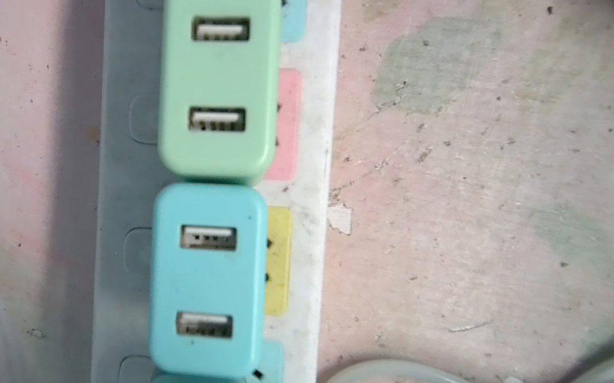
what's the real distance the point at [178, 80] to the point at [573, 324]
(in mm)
~178 mm
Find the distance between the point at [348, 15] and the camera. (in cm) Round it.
~16 cm
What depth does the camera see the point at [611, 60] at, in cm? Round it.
~19 cm
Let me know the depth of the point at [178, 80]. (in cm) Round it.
~8 cm
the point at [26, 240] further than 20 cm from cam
No
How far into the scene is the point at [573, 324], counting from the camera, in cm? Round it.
~19 cm
